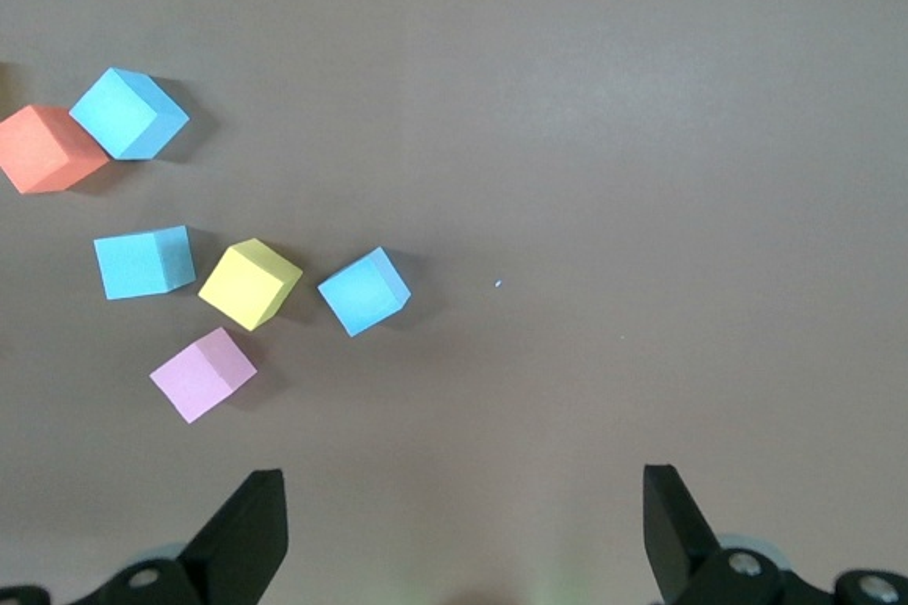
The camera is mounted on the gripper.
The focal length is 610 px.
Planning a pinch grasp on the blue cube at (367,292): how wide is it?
Probably around 70 mm.
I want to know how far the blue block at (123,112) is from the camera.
That's 559 mm.
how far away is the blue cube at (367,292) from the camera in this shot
Looks like 586 mm.
